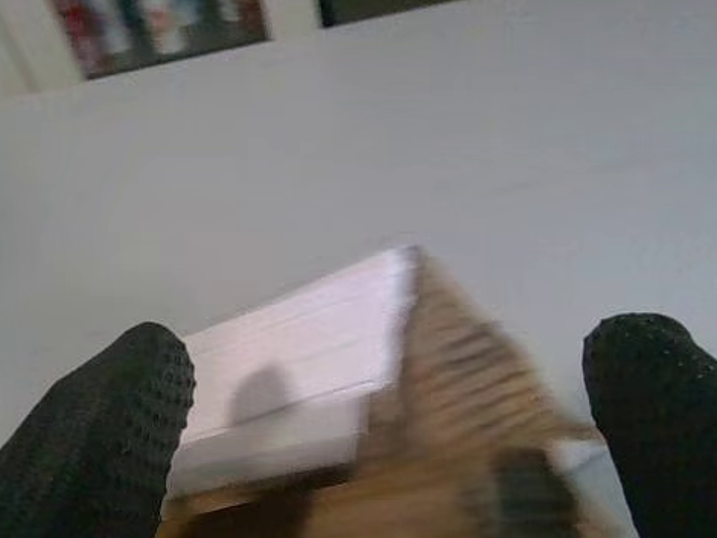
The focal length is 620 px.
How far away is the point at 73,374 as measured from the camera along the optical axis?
0.079m

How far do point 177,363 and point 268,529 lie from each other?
41mm

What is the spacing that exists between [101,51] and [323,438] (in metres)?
0.796

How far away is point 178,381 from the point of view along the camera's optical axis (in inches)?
3.81

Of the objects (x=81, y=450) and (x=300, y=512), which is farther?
(x=300, y=512)

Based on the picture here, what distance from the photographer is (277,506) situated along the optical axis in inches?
4.59

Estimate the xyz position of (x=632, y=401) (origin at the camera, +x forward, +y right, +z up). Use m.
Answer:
(0.089, 0.039, -0.019)

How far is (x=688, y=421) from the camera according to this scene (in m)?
0.075

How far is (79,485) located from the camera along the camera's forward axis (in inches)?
2.43

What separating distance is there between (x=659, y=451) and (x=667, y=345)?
14 millimetres

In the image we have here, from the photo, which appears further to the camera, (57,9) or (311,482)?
(57,9)

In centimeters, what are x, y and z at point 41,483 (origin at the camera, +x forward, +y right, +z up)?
(5.9, -3.2, -2.2)

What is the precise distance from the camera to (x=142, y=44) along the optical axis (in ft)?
2.639

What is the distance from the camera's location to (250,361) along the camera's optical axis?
15.5cm

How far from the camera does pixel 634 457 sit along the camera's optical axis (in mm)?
88

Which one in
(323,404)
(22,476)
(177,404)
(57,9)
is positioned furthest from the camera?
(57,9)

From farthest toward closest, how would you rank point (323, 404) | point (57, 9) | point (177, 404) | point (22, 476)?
point (57, 9) → point (323, 404) → point (177, 404) → point (22, 476)

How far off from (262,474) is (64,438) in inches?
2.30

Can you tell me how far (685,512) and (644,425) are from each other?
0.013 meters

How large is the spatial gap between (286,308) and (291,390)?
0.038m

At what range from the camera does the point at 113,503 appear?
0.223 feet

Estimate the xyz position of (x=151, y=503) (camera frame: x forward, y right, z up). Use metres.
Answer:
(0.081, -0.028, -0.032)

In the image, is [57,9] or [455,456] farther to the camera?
[57,9]
